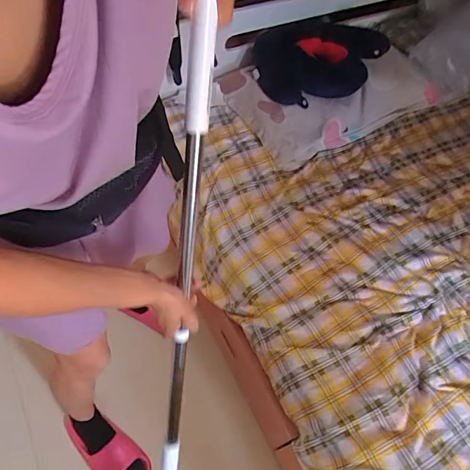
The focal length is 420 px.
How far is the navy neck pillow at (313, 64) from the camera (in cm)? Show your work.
Edges: (257, 77), (390, 47)
Real size: about 38.2 cm
Size in pixels = sqrt((390 - 257)^2 + (77 - 47)^2) = 136 px
Distance = focal length * real size / size in pixels = 420 * 38.2 / 136 = 118.0 cm
